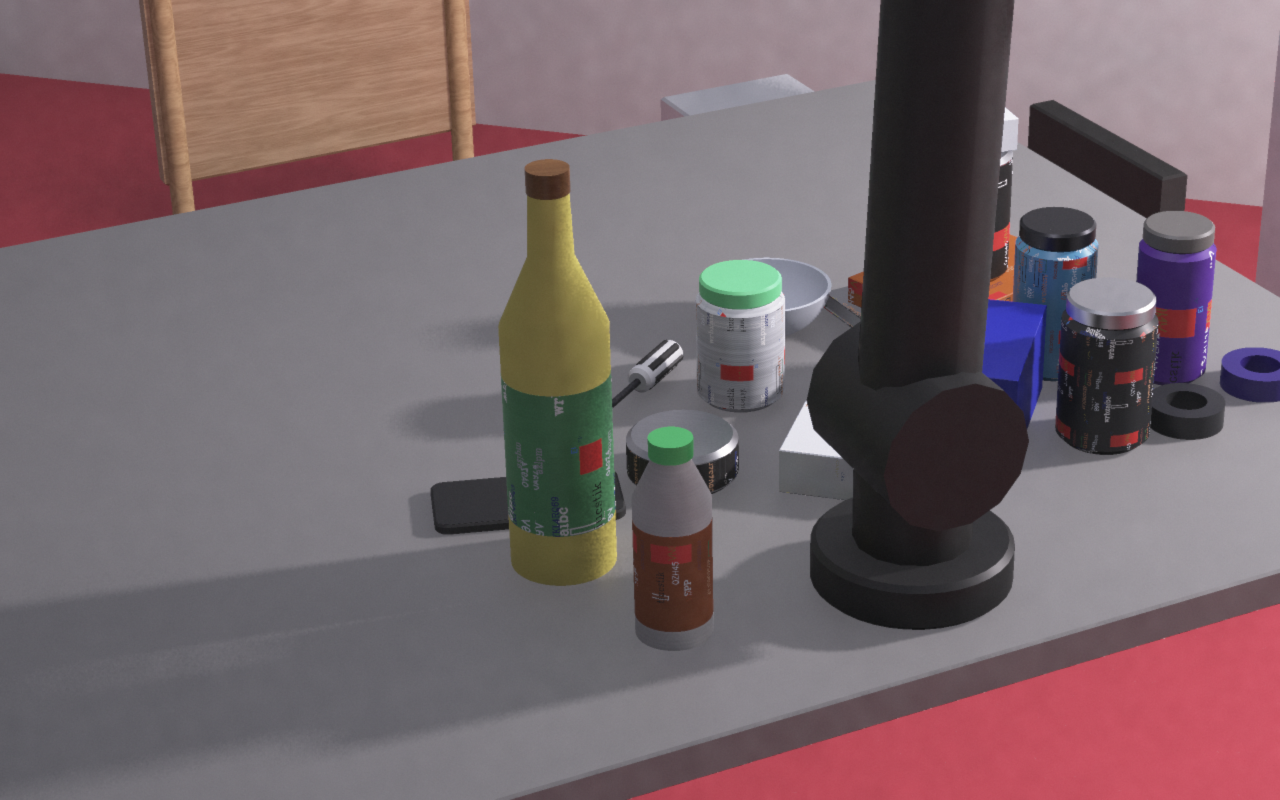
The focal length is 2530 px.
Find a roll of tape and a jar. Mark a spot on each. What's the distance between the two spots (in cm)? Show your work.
Roll of tape: pixel (1187, 411), depth ≈ 194.8 cm
Jar: pixel (1106, 366), depth ≈ 188.8 cm
Offset in the image plane ≈ 8.1 cm
Depth offset = 194.8 - 188.8 = 6.0 cm
Straight-line distance = √(offset in the image plane² + depth offset²) = √(8.1² + 6.0²) = 10.1 cm
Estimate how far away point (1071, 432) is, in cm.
192.8
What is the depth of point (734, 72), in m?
4.612
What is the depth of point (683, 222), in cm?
234.6
